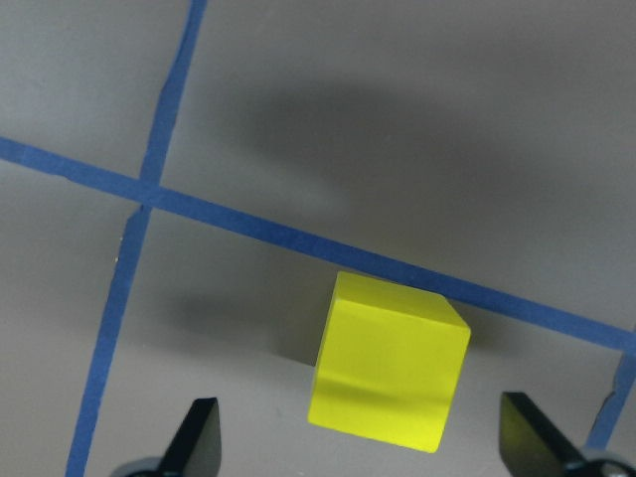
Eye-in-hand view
distance, fingertips to the block near 387,363 (cm) = 2.0
